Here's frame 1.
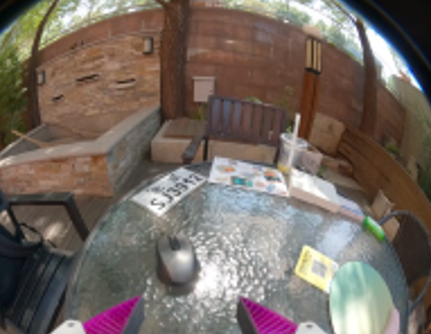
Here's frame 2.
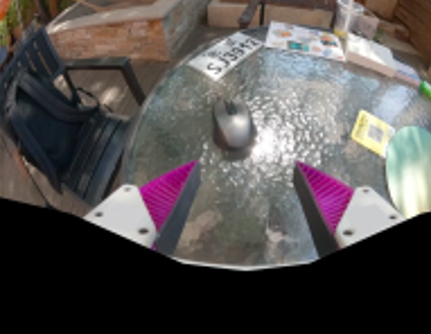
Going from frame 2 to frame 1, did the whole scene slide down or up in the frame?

Down

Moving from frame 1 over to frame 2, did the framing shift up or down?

Down

